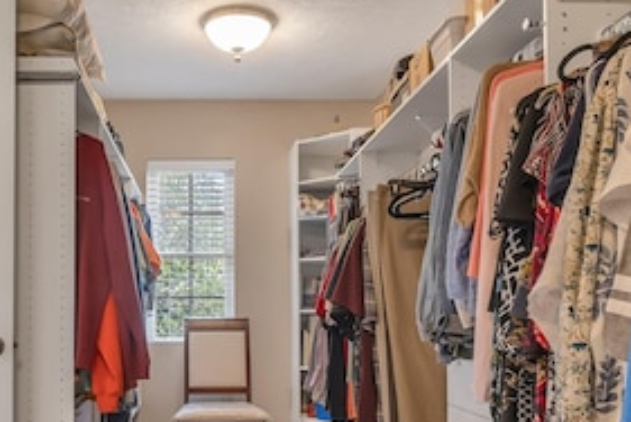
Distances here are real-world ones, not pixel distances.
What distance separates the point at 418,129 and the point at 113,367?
1.57 m

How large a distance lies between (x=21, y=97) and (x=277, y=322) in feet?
9.41

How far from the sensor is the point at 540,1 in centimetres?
175

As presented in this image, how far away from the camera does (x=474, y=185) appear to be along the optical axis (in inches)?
63.5

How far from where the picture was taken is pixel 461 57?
2.09 m

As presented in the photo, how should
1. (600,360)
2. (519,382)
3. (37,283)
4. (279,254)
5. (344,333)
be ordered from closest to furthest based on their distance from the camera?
(600,360) < (519,382) < (37,283) < (344,333) < (279,254)

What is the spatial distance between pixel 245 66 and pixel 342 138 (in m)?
0.75

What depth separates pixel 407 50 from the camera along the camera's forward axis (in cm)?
401

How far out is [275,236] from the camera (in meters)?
4.65

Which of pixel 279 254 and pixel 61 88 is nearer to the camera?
pixel 61 88

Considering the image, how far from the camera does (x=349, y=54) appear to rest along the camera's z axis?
4020 millimetres

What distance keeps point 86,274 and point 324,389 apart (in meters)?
1.38

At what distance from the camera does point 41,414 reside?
6.08 feet

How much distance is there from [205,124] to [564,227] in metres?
3.74

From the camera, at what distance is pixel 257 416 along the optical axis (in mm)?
3688

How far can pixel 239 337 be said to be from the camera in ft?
14.0

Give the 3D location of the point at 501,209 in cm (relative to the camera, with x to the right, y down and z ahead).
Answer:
(35, 1, 137)

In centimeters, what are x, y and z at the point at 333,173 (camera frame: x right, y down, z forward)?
(9, -22, 459)

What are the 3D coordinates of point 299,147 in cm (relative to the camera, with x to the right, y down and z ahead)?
(-13, -39, 448)

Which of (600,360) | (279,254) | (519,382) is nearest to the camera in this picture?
(600,360)

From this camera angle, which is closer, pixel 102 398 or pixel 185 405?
pixel 102 398

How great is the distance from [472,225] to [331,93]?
10.4ft

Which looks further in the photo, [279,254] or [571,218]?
[279,254]
